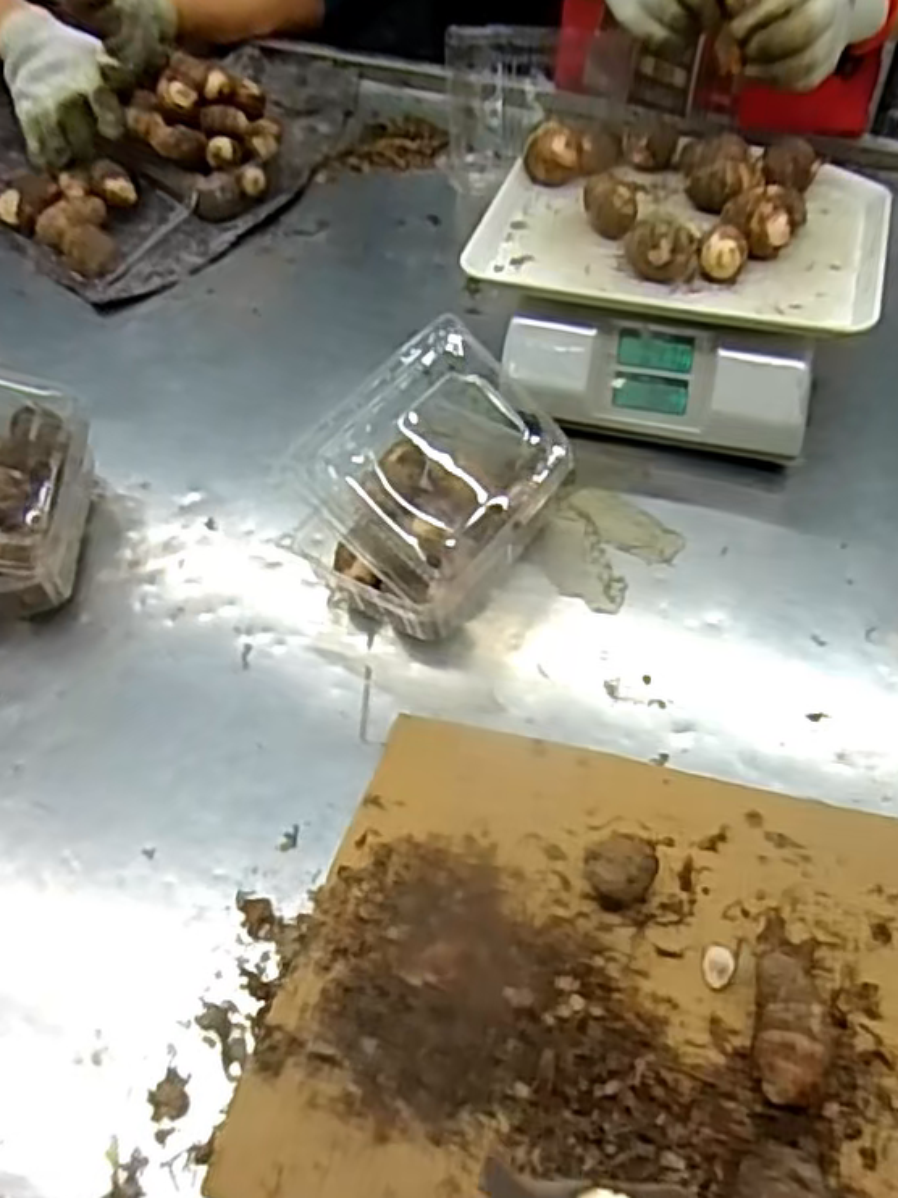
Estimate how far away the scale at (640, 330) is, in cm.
75.9
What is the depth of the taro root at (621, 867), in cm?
52.7
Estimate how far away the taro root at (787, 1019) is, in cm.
48.7
